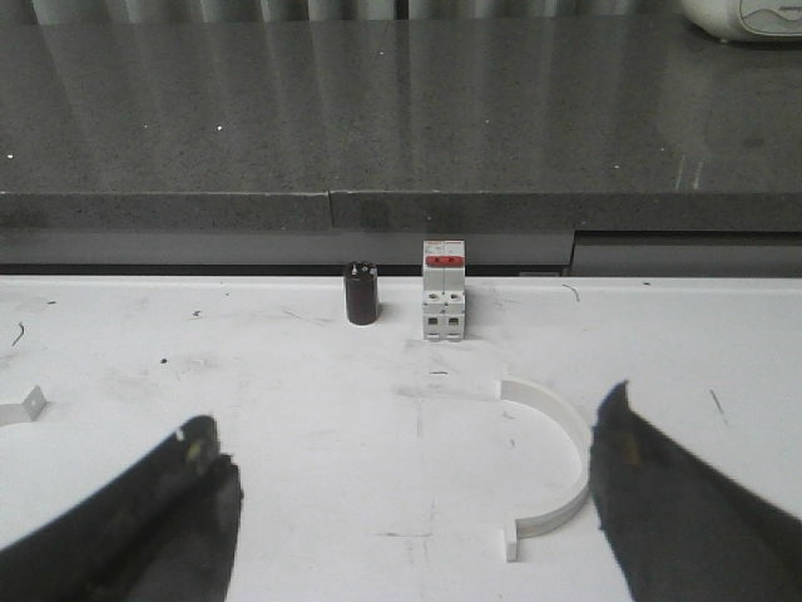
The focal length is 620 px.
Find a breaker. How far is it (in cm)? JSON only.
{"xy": [444, 256], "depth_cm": 51.0}
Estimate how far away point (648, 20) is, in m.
0.991
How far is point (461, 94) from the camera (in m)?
0.750
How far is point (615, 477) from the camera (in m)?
0.101
